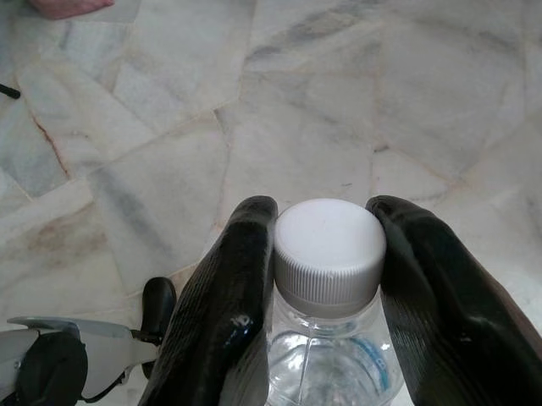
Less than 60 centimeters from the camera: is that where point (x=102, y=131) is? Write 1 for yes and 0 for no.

0

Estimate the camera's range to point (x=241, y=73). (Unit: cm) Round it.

84 centimeters.

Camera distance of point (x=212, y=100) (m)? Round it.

0.83 meters.

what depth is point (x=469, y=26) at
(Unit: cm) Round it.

86 centimeters.

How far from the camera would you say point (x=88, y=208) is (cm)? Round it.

78 centimeters.

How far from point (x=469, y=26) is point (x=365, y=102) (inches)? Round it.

14 inches.

